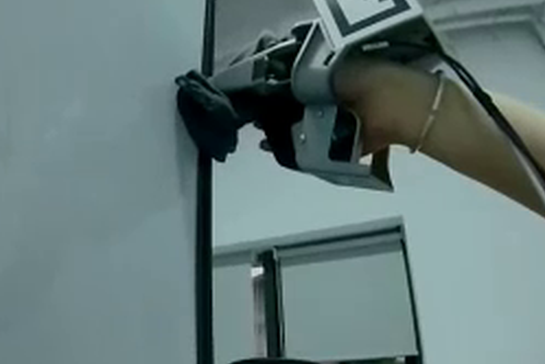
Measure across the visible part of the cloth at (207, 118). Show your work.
Physical size: about 7.7 cm
Opposite edges: (175, 86), (235, 147)
Size in pixels = sqrt((235 - 175)^2 + (147 - 86)^2) = 86 px
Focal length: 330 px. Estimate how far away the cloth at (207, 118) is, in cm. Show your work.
Depth = focal length * physical size / size in pixels = 330 * 7.7 / 86 = 29.5 cm
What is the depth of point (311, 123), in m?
0.244
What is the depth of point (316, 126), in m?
0.241
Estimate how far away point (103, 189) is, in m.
0.187
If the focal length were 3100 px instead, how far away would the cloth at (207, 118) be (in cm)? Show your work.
Depth = focal length * physical size / size in pixels = 3100 * 7.7 / 86 = 277.6 cm
